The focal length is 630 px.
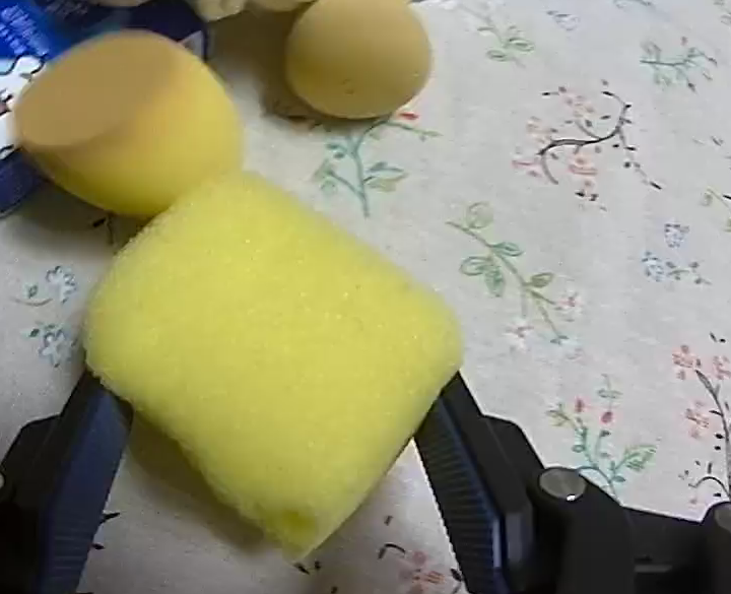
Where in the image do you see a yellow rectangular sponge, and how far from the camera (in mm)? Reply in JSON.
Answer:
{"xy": [276, 350], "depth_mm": 107}

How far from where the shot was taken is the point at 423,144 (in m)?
0.18

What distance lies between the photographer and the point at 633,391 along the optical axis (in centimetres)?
16.9

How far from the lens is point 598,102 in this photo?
0.20 metres

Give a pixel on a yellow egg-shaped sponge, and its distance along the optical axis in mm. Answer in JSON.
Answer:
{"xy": [128, 122], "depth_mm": 110}

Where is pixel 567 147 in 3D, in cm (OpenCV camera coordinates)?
(6.7, -4.7, 19.3)

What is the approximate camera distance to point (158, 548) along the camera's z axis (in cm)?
12.7

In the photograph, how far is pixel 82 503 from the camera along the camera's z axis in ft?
0.28

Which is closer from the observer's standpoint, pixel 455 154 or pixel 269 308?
pixel 269 308

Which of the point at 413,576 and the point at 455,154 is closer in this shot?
the point at 413,576

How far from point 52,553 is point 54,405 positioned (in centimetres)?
6.7

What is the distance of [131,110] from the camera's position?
4.35 inches

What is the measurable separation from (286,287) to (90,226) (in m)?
0.07

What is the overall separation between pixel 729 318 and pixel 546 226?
0.254ft

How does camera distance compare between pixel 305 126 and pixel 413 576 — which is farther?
pixel 305 126

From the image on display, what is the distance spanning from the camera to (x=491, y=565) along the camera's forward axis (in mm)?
77

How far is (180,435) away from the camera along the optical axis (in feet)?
0.34

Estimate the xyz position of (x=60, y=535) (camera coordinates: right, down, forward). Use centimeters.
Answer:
(-4.1, 3.5, 7.6)

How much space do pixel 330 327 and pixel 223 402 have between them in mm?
23
